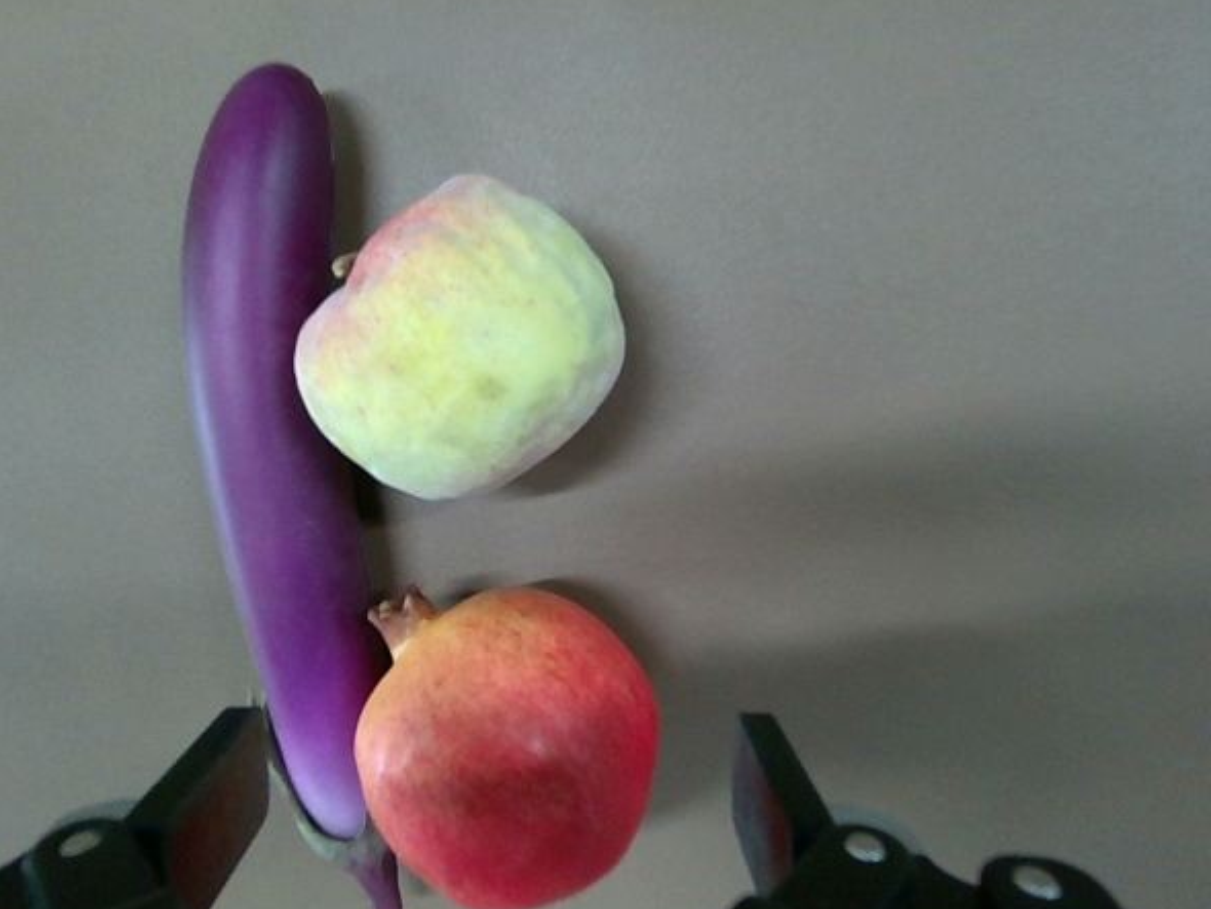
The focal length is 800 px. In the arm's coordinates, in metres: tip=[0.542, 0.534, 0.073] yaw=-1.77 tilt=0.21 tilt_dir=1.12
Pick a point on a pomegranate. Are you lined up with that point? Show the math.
Pomegranate: pixel (510, 749)
Going straight down, the gripper lands at: (521, 707)
Error right in the picture ≈ -0.002 m
Error up in the picture ≈ -0.009 m
Picture right, in the arm's axes = (cos(yaw), sin(yaw)) = (cos(-1.77), sin(-1.77)) = (-0.198, -0.980)
Picture up, in the arm's axes = (-sin(yaw), cos(yaw)) = (0.980, -0.198)
Move = error right × picture right + error up × picture up = -0.002 × (-0.198, -0.980) + (-0.009) × (0.980, -0.198) = (-0.008, 0.004) m
New position = tip + move = (0.542, 0.534) + (-0.008, 0.004) = (0.534, 0.538) m
Distance to move = √((-0.008)² + 0.004²) = 0.009 m
Lined up (within 0.02 m)? 0.009 < 0.02, so yes
